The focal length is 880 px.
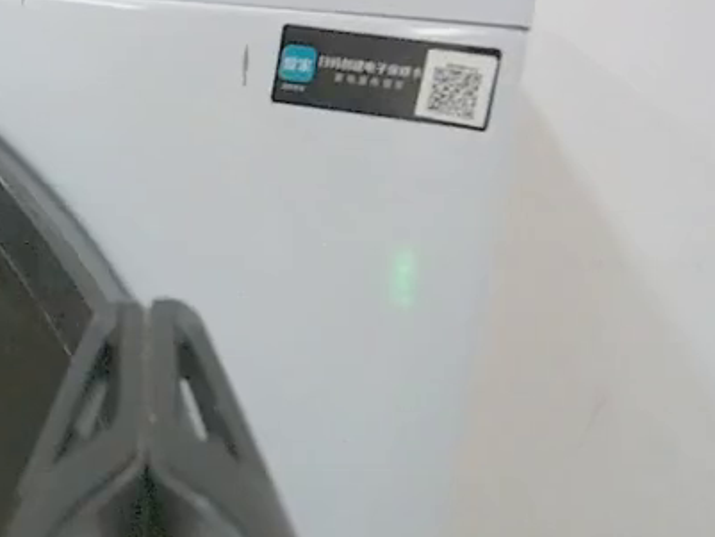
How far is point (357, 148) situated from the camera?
11.24 inches

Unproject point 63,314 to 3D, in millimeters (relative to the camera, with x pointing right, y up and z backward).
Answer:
(-89, -14, -257)

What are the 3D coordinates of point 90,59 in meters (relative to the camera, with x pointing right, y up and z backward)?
(-0.089, 0.071, -0.285)

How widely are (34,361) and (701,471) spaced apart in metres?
0.70

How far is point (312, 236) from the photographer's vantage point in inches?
11.28

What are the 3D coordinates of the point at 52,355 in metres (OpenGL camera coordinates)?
(-0.093, -0.027, -0.258)

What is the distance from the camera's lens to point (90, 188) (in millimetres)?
286

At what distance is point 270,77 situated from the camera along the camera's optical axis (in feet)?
0.93

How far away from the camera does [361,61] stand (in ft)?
0.94

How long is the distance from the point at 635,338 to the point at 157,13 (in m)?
0.63

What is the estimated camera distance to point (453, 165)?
286 mm

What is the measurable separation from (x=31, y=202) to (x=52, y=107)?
1.58 inches

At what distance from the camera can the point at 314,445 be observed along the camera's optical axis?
0.959 ft

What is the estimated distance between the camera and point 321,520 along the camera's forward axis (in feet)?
0.97

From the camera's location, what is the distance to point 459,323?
288 millimetres

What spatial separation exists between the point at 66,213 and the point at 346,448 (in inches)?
4.79

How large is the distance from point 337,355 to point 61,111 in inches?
4.87
